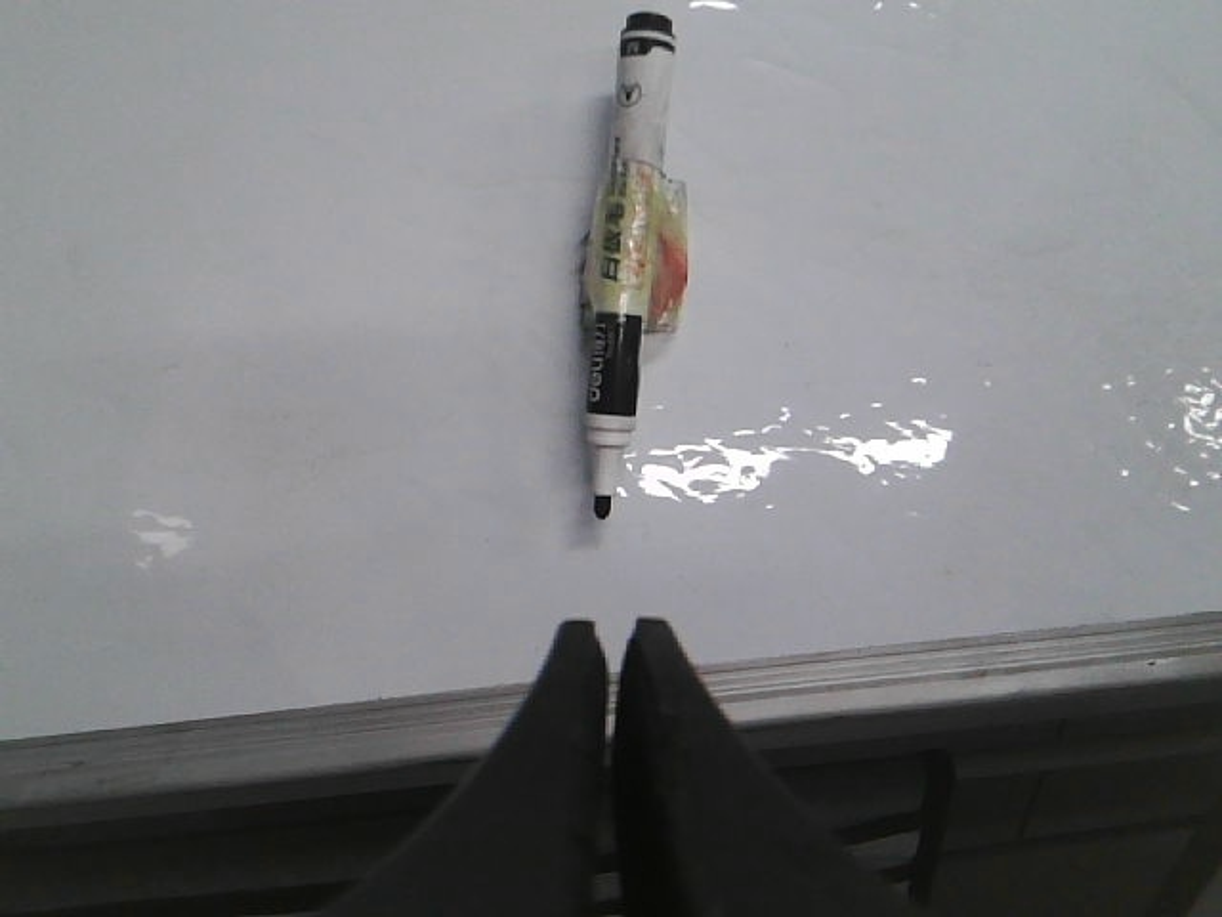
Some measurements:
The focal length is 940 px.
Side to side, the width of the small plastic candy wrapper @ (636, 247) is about 2.9 cm.
